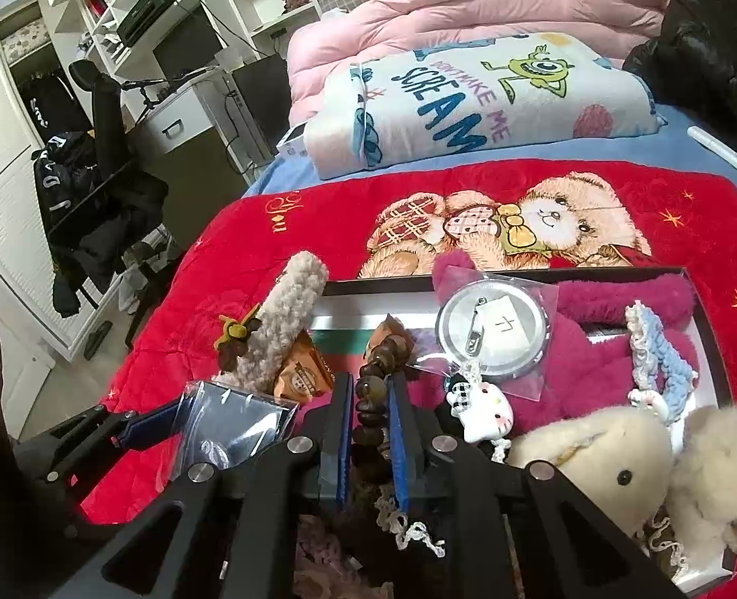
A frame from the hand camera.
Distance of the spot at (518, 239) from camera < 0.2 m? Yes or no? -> No
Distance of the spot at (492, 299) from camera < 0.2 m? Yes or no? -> Yes
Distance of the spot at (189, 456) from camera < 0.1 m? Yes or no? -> No
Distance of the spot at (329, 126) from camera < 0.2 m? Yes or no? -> No
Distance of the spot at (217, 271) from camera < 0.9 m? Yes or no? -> Yes
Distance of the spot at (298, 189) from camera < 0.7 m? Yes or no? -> Yes
